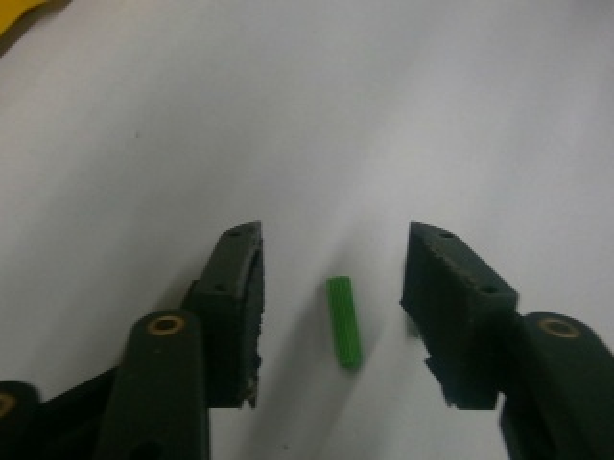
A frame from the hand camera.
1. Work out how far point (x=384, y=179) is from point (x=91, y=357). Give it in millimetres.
103
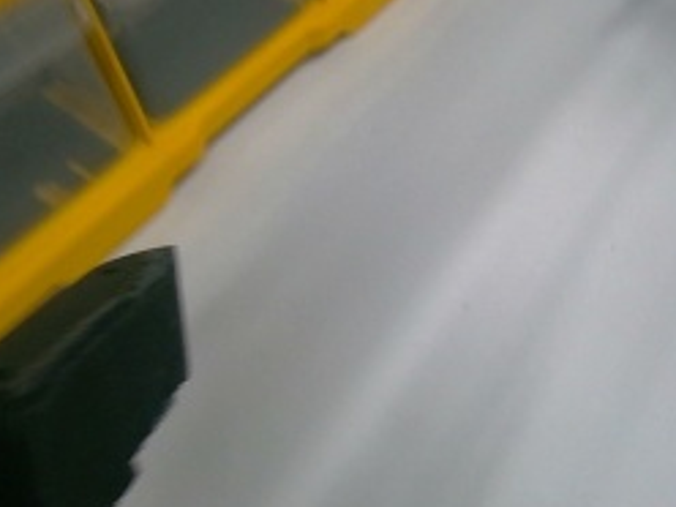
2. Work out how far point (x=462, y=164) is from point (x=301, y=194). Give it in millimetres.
77
